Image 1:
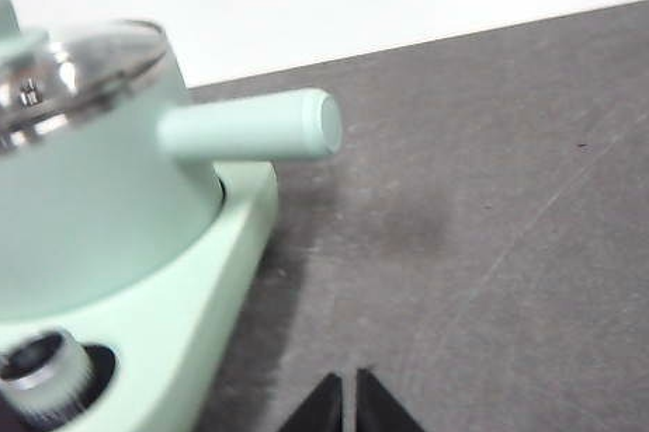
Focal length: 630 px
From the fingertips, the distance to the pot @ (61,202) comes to 20.1 cm.
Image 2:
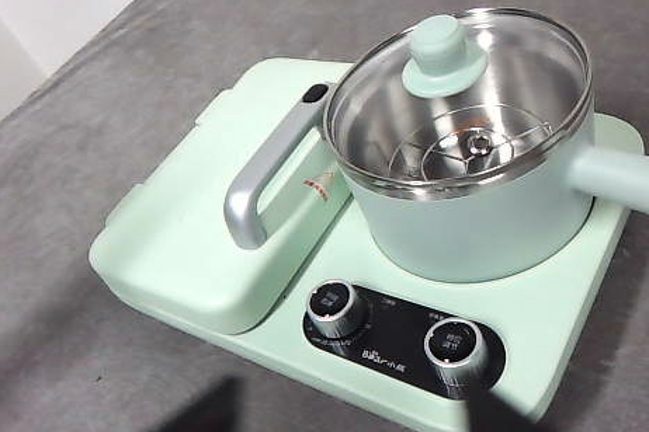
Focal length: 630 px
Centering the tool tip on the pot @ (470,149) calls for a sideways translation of 7.4 cm to the right.
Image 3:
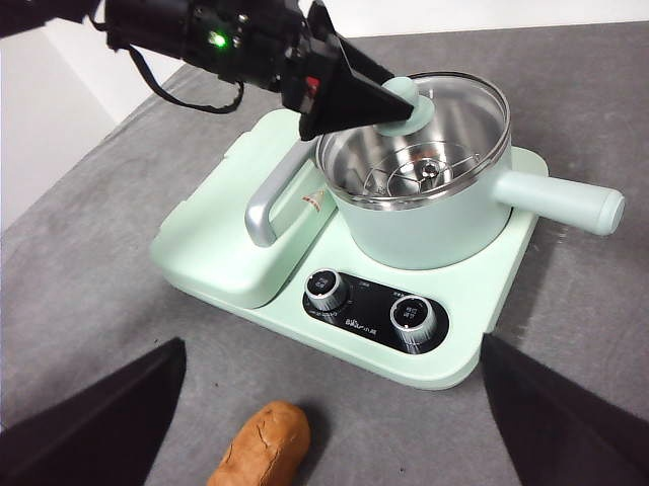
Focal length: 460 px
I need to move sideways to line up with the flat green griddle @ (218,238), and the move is 11.4 cm to the left.
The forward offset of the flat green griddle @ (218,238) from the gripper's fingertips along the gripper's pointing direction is 32.1 cm.
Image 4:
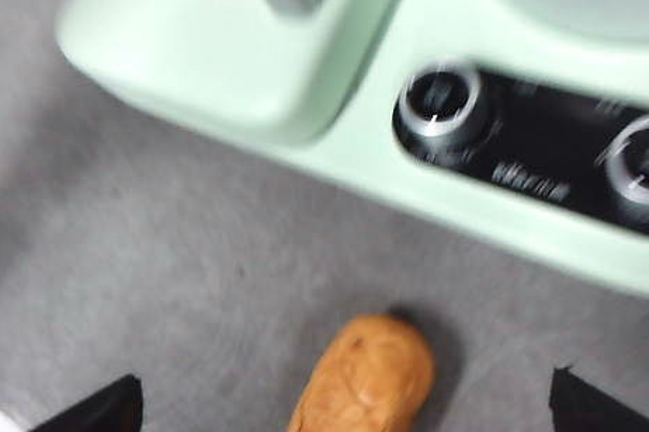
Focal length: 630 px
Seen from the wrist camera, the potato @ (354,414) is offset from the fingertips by 0.3 cm to the right.
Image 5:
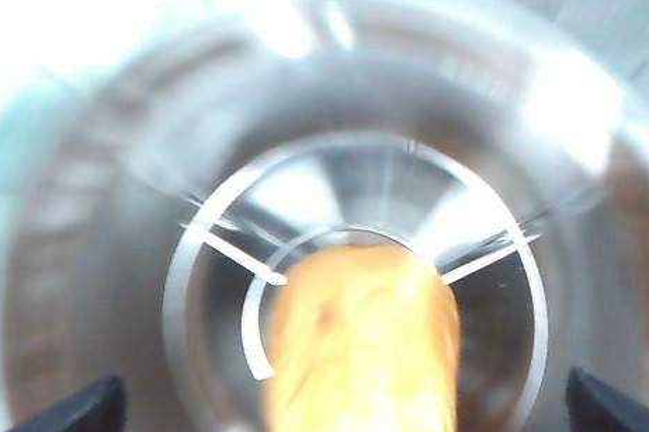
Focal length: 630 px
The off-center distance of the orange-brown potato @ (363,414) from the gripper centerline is 0.3 cm to the right.
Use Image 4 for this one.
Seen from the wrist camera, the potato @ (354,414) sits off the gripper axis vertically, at 9.0 cm down.
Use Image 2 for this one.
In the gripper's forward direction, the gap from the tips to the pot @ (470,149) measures 27.1 cm.
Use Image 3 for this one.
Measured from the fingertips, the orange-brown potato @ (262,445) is 26.3 cm away.
